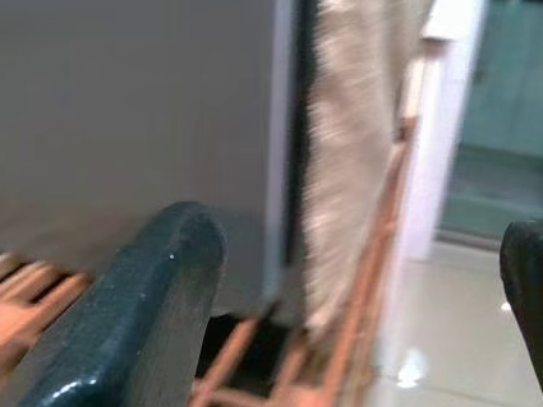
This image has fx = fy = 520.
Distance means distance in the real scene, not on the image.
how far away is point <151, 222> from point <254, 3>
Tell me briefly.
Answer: Somewhere around 6.9 in.
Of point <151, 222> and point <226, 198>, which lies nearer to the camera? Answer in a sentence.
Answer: The nearer one is point <151, 222>.
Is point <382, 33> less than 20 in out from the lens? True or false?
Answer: True.
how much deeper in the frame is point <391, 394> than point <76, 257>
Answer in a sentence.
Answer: That's about 25.9 in.
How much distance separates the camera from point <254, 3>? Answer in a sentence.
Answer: It's roughly 9.3 in from the lens.
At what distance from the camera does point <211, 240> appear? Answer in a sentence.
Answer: I'd say 3.7 in.
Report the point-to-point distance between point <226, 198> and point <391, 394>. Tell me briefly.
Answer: ~34.2 in
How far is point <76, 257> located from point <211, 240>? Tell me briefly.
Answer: Straight line: 11.8 in.
